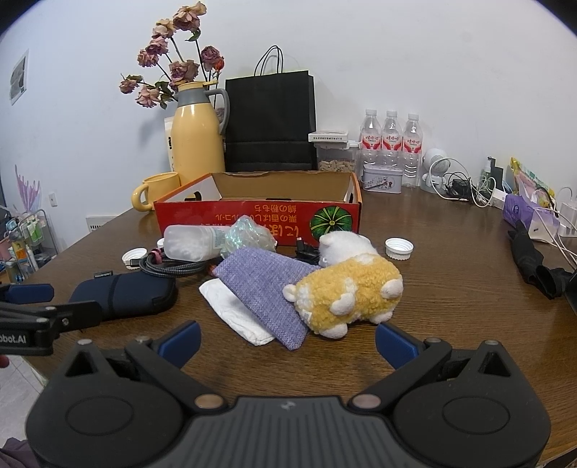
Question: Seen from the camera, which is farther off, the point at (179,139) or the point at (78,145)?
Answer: The point at (78,145) is the more distant one.

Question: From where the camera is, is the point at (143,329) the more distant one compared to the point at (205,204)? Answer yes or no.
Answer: no

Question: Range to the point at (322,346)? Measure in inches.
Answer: That's 9.0 inches.

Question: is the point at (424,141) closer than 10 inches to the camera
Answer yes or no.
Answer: no

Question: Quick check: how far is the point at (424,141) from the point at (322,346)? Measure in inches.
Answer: Roughly 29.2 inches.

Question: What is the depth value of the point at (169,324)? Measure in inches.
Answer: It's roughly 10.0 inches from the lens.

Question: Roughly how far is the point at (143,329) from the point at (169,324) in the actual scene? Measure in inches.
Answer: 1.2 inches or so.

